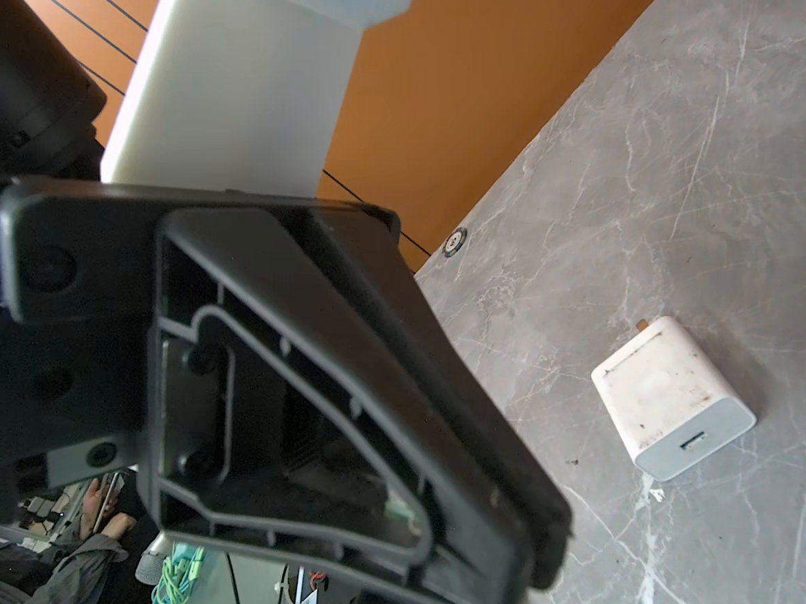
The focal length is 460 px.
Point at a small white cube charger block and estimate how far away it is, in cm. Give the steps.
Pixel: (671, 396)
Opposite edges: (621, 439), (713, 364)
Size in pixels = √((713 − 621)² + (439 − 364)²) = 119 px
Real size ≈ 5.4 cm
Depth = focal length × real size / size in pixels = 460 × 5.4 / 119 = 20.9 cm
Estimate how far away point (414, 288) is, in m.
0.094
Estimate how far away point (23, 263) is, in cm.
7.2
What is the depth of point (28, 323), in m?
0.073
